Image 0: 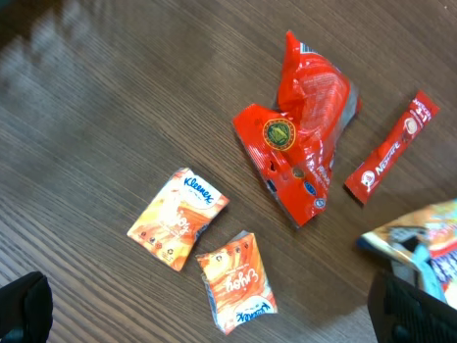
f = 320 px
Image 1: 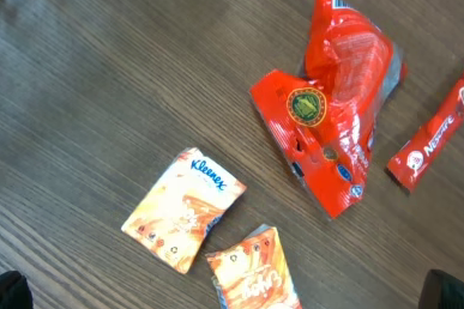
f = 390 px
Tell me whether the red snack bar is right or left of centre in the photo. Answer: Right.
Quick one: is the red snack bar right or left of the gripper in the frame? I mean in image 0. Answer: Right.
